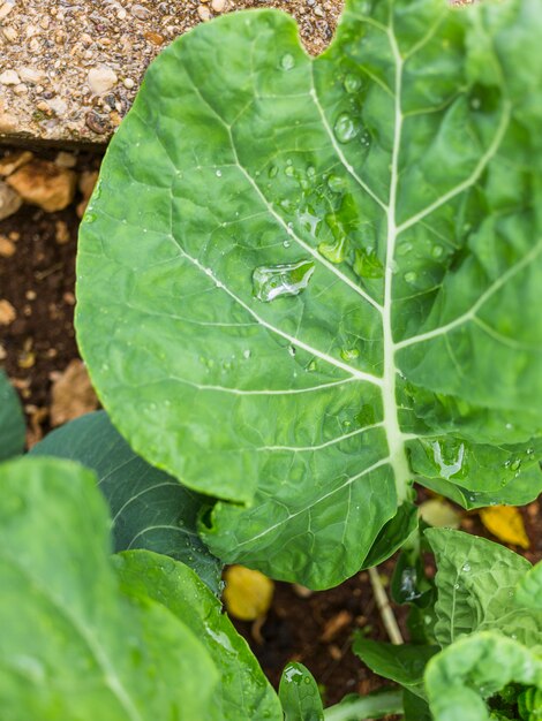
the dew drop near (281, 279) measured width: 1.3cm
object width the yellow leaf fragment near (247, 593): 2.8cm
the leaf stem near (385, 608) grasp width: 0.7cm
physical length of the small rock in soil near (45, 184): 3.4cm
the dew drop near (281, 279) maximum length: 2.6cm
